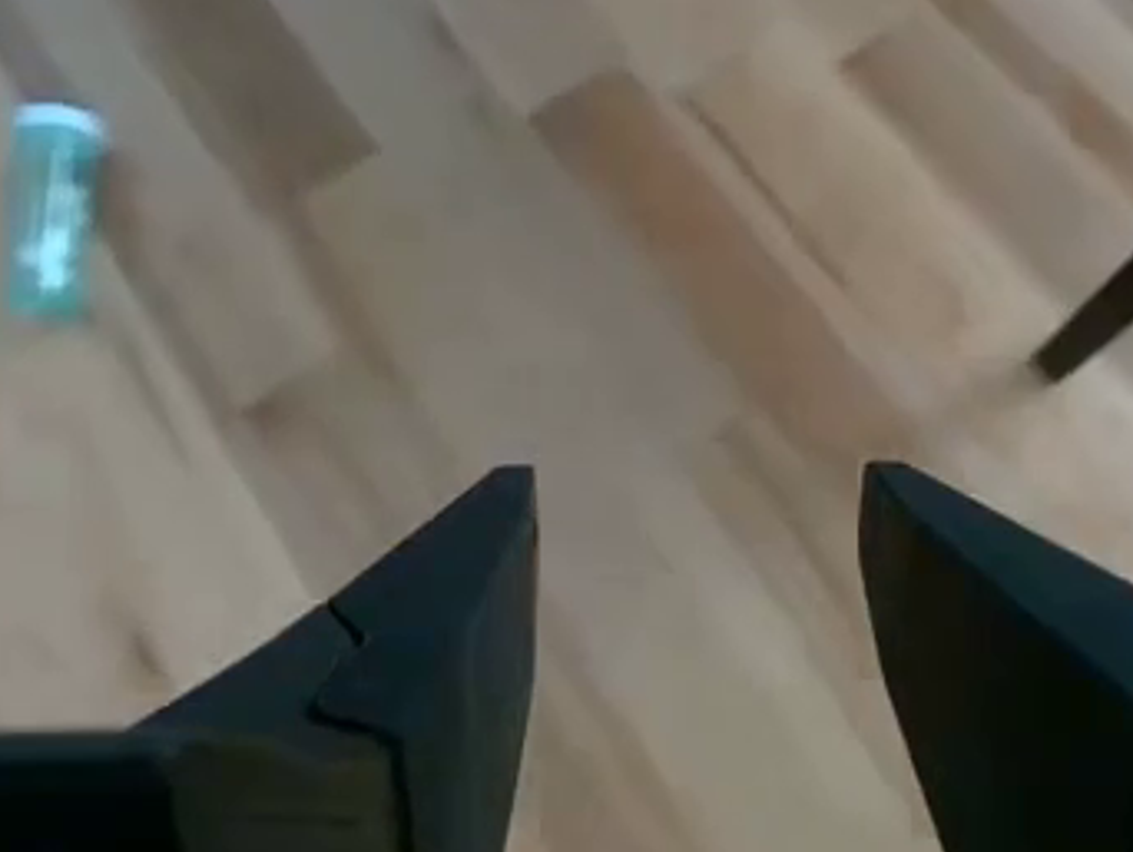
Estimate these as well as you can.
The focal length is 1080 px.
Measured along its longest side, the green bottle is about 7 cm.
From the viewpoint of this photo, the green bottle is 33 cm away.
